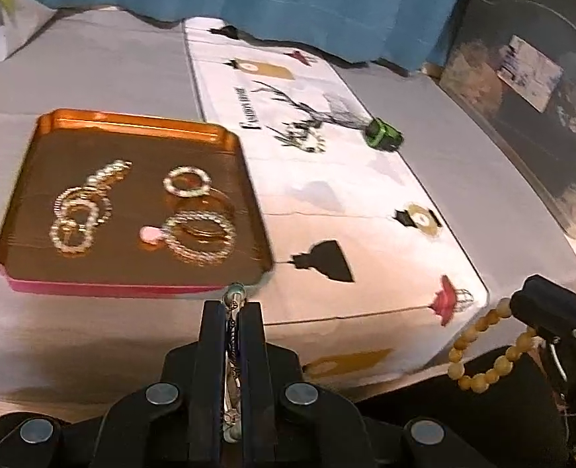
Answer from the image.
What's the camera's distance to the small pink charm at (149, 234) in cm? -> 36.7 centimetres from the camera.
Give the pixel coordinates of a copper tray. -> (137, 127)
